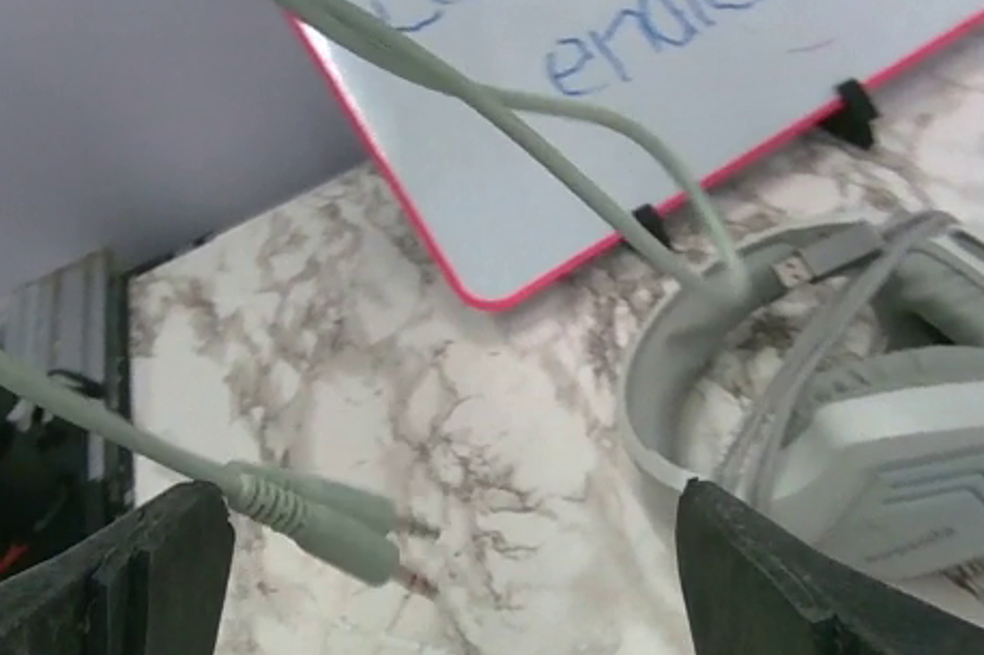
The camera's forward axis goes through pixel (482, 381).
(1) Work out the vector from the gripper's fingertips to the ear cup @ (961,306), giving x, y, z in mm along the camera axes x right, y down, z forward.
Solution: (192, -48, 211)
(2) Could you estimate how far the grey-white headphones is from the gripper's fingertips in each direction? Please give signed x, y, z in mm, where the axes are x right, y down, z forward.
Solution: (156, 6, 178)
